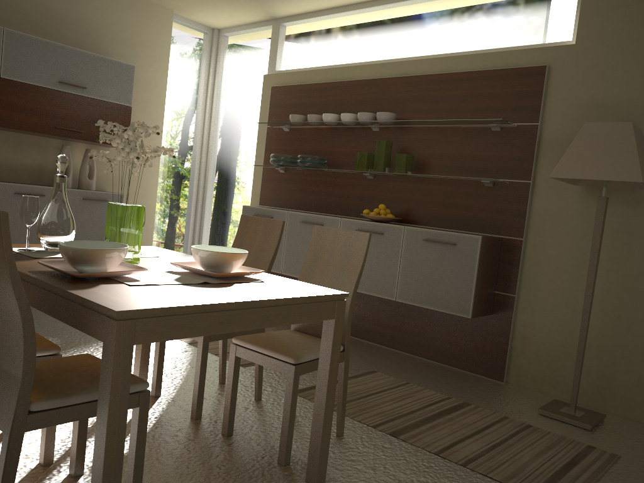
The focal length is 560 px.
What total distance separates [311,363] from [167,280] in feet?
2.55

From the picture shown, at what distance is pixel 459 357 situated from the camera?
13.9 feet

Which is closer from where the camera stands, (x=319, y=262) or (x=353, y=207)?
(x=319, y=262)

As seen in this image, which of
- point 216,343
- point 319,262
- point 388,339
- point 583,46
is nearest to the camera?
point 319,262

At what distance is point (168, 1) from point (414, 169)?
10.4 feet

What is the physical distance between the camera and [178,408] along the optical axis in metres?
2.89

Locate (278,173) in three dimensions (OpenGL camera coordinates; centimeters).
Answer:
(-44, 67, -555)

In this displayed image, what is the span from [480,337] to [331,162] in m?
2.05

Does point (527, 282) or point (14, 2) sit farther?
point (14, 2)

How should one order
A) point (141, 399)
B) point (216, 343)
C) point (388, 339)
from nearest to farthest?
point (141, 399), point (216, 343), point (388, 339)

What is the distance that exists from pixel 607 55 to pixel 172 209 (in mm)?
4558

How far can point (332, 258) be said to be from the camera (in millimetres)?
2810

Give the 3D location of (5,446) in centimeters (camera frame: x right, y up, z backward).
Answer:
(-89, -57, -156)

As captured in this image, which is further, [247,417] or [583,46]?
[583,46]

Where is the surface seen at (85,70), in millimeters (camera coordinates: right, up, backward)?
(-2101, 1519, -4962)

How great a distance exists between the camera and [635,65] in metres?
3.53

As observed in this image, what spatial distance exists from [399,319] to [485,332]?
2.46 feet

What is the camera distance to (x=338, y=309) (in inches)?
86.8

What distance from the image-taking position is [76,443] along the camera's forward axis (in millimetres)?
2102

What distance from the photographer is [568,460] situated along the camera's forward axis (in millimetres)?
2780

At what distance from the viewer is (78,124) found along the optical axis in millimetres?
4970

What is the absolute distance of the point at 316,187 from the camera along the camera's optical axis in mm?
5221

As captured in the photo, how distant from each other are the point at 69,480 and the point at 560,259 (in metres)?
3.19
